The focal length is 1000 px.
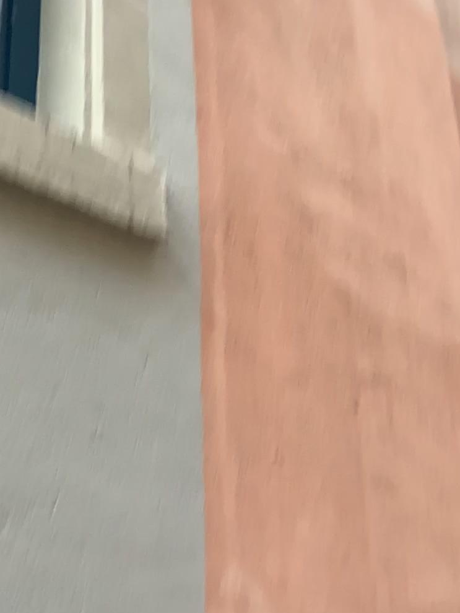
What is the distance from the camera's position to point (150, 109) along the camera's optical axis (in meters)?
1.98

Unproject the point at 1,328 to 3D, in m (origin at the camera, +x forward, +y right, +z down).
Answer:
(1.57, -0.36, 0.03)

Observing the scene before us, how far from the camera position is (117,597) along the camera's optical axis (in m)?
1.59

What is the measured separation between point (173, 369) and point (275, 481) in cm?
33

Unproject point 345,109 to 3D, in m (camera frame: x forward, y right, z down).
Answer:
(2.69, 0.31, -0.53)

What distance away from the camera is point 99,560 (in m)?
1.59

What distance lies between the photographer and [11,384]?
5.09ft

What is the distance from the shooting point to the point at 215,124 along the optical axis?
216cm

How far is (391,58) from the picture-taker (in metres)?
3.10

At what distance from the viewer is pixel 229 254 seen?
2.05 meters

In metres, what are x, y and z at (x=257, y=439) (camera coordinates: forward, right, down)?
(1.95, 0.05, 0.26)

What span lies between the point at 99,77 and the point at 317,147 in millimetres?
734

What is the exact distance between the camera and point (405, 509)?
7.66ft

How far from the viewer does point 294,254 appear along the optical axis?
225 cm
